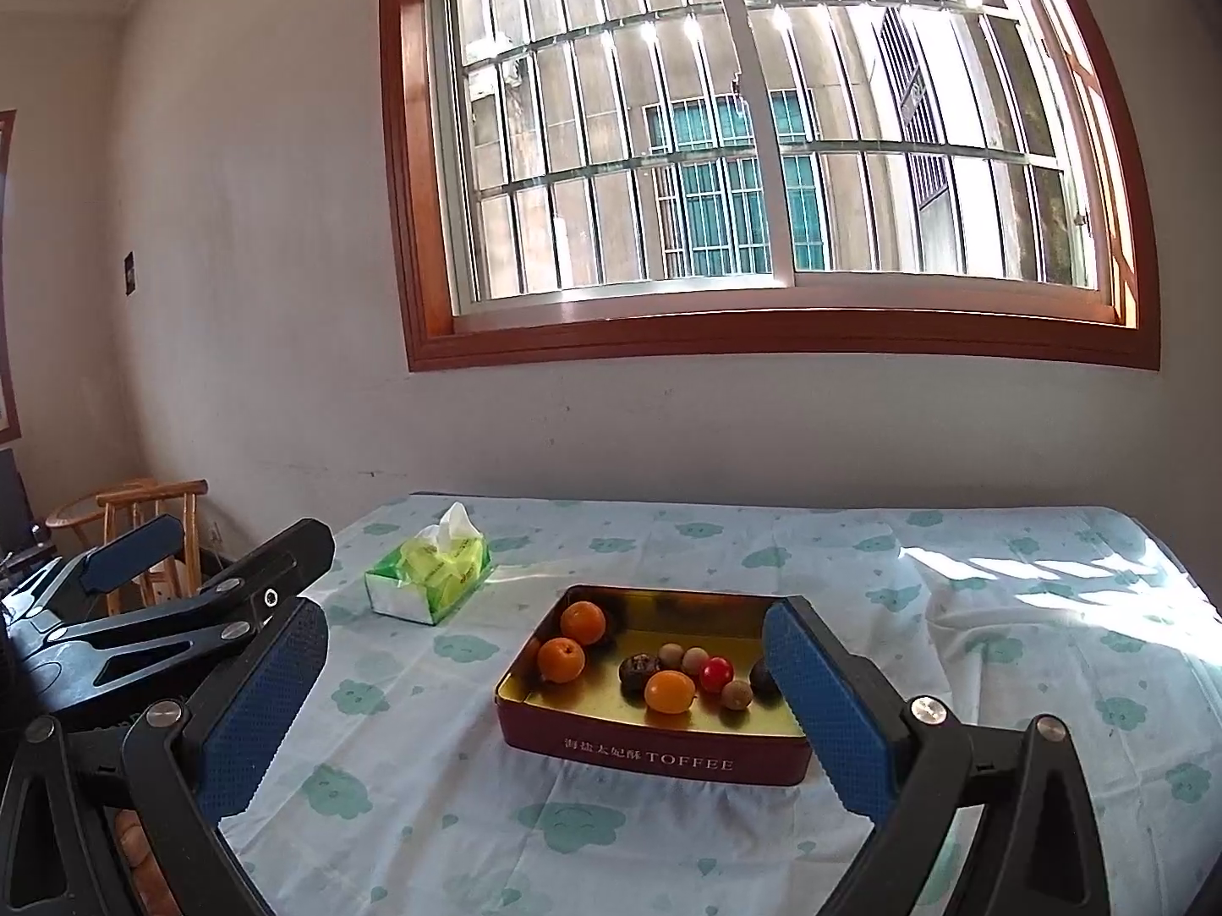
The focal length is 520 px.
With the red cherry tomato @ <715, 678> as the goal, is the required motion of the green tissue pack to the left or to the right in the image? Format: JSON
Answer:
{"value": "right"}
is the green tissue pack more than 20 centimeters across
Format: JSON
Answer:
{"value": false}
